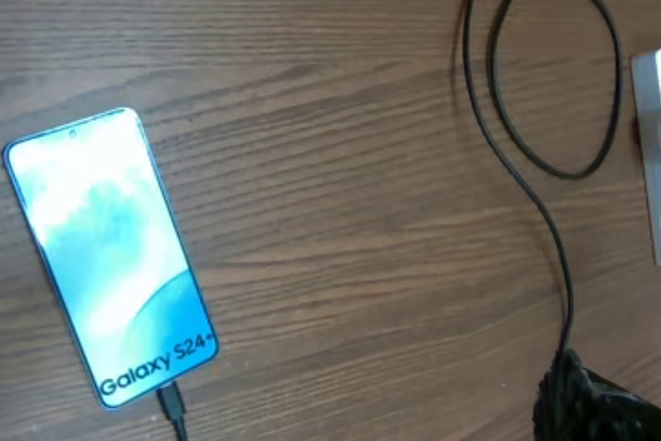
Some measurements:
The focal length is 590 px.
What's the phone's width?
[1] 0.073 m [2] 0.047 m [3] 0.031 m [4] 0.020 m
[1] 0.073 m

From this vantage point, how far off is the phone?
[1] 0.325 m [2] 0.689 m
[1] 0.325 m

